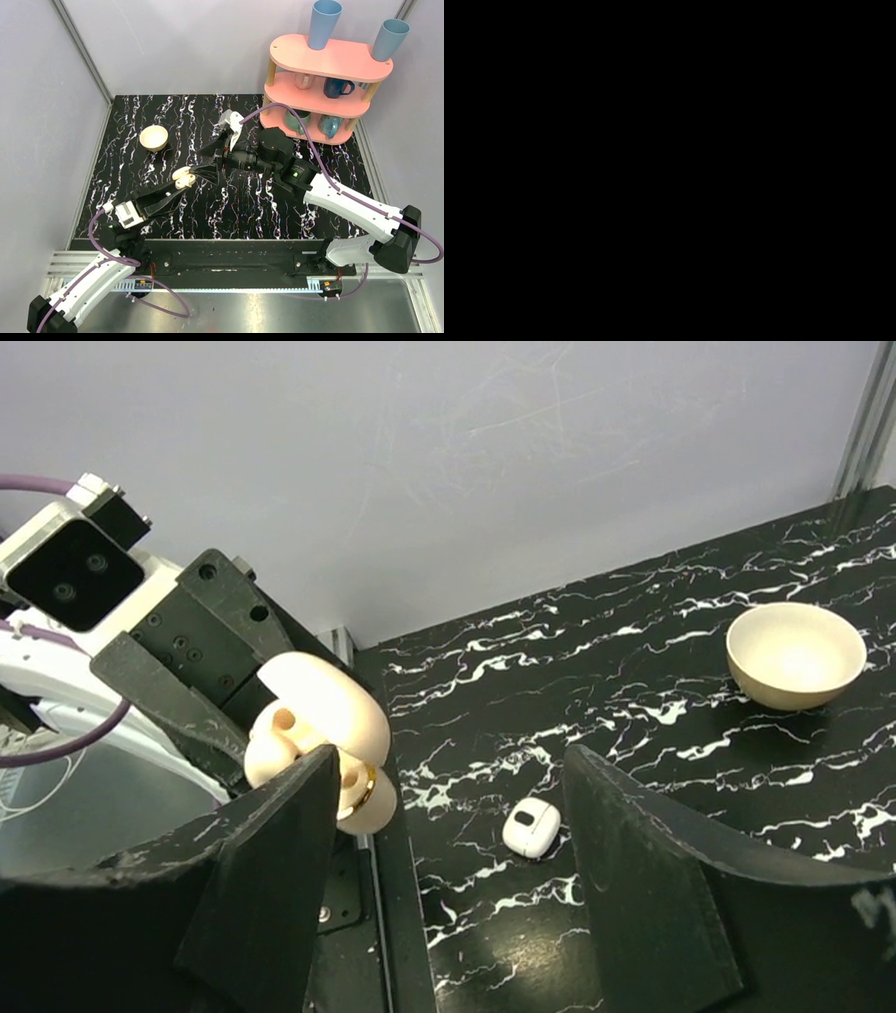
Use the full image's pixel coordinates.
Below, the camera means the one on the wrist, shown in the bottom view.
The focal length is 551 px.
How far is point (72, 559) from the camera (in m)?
0.23
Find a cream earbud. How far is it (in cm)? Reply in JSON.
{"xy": [283, 737], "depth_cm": 16.8}
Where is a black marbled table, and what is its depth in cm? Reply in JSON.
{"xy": [658, 693], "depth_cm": 58.5}
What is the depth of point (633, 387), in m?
0.60
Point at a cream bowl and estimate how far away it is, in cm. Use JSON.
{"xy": [794, 653], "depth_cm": 54.2}
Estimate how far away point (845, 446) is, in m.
0.71
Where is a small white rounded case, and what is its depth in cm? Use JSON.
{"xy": [532, 825], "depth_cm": 49.7}
